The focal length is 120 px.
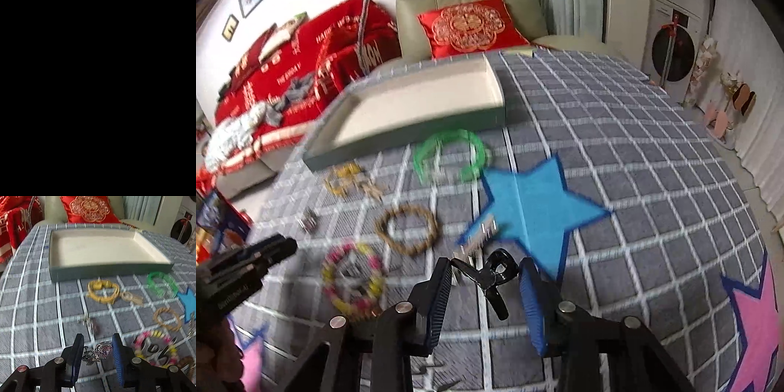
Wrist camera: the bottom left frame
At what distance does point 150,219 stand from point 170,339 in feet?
3.956

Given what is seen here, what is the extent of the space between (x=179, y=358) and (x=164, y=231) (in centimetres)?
135.6

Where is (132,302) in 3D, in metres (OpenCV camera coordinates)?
(0.059, 0.014, 0.206)

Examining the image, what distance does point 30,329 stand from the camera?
0.154 m

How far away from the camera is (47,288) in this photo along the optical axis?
207mm

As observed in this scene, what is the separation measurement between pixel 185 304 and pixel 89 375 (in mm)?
240

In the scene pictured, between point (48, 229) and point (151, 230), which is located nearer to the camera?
point (48, 229)

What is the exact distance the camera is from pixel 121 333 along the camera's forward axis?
165 millimetres

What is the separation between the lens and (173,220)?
3.228 ft

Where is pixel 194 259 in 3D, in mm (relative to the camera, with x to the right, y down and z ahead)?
(444, -172, 434)

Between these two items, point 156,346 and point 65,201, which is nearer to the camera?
point 156,346

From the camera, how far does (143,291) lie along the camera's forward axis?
23.0cm

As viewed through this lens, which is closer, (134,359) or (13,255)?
(134,359)

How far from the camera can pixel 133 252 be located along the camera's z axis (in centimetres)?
33.2

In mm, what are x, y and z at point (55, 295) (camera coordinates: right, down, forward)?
(-71, 2, 199)

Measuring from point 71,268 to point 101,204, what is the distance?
936 millimetres

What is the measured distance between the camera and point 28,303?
7.20 inches

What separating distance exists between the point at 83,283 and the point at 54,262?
0.092 metres

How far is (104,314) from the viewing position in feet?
0.603

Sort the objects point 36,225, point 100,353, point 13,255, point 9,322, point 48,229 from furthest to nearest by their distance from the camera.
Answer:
point 36,225 > point 48,229 > point 13,255 > point 9,322 > point 100,353

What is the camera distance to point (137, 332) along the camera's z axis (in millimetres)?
169

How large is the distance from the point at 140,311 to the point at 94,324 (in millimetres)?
81

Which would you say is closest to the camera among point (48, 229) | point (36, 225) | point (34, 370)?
point (34, 370)
